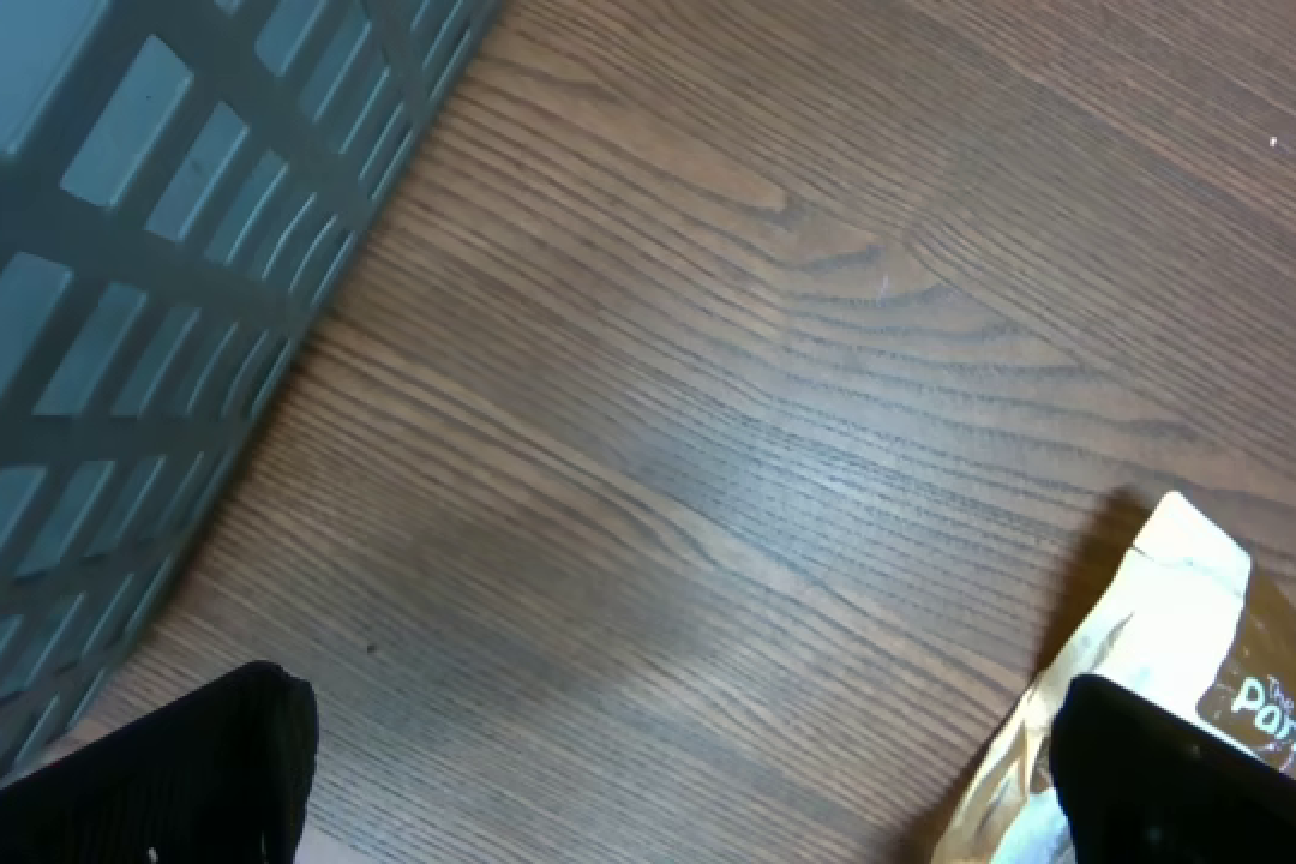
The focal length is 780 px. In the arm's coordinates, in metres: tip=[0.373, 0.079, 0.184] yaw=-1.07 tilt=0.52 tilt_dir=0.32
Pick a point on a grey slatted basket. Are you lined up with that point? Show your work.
Grey slatted basket: at (58, 493)
Going straight down, the gripper lands at: (620, 552)
Error right in the picture ≈ -0.122 m
Error up in the picture ≈ 0.023 m
Picture right, in the arm's axes = (cos(yaw), sin(yaw)) = (cos(-1.07), sin(-1.07)) = (0.480, -0.877)
Picture up, in the arm's axes = (-sin(yaw), cos(yaw)) = (0.877, 0.480)
Move = error right · picture right + error up · picture up = -0.122 · (0.480, -0.877) + 0.023 · (0.877, 0.480) = (-0.038, 0.118) m
Target = tip + move = (0.373, 0.079) + (-0.038, 0.118) = (0.335, 0.197) m
Distance to move = √((-0.038)² + 0.118²) = 0.124 m
Lined up (within 0.02 m)? 0.124 ≥ 0.02, so no
